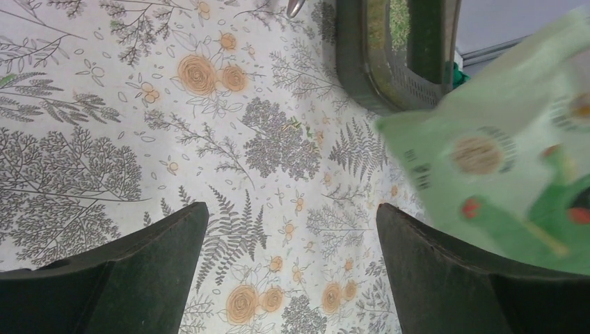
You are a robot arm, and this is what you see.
1. How much approach distance remains between the fingertips and the green bag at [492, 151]? A rough figure will do. Reply in plain English.
In the pointing direction, the distance still to close between the jaws and the green bag is 99 millimetres.
2. Tell me whether the green bag sits left of the fingers. Write 1 for yes and 0 for no.
0
